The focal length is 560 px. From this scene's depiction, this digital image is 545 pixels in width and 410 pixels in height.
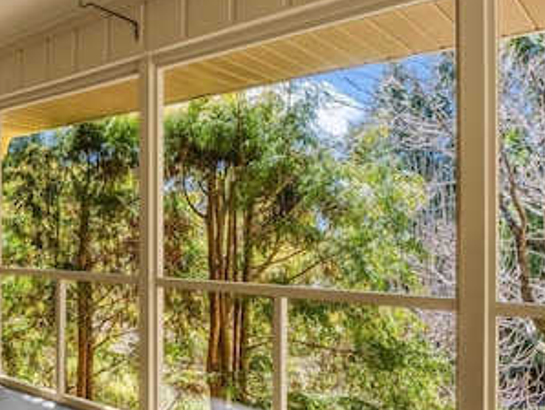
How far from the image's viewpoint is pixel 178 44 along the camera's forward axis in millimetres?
3352

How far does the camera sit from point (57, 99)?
4261 millimetres

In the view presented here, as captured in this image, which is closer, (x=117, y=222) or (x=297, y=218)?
(x=297, y=218)

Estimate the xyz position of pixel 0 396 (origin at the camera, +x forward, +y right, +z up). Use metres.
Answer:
(4.02, -2.09, -1.47)

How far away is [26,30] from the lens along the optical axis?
4079 millimetres

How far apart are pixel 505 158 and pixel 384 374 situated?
1.26 m

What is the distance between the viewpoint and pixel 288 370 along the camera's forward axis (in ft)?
10.4

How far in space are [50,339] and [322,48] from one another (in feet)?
10.4

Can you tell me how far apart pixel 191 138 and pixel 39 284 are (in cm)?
203

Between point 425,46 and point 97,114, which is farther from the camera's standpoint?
point 97,114

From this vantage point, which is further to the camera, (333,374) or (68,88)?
(68,88)

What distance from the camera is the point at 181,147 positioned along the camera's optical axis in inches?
149

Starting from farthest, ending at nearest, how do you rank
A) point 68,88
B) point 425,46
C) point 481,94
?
point 68,88
point 425,46
point 481,94

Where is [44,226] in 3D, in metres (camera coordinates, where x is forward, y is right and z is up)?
(4.82, -2.05, -0.19)

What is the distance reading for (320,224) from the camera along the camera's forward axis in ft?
10.8

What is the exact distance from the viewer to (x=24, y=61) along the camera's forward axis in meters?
4.20

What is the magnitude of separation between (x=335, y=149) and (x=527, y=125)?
945 mm

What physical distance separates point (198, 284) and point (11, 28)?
8.01 ft

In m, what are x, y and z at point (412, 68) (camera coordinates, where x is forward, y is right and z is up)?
(3.03, 0.69, 0.68)

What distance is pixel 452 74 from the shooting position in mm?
2936

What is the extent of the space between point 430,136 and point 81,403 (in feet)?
9.59

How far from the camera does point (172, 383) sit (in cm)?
361

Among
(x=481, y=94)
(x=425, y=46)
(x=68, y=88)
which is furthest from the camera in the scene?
(x=68, y=88)
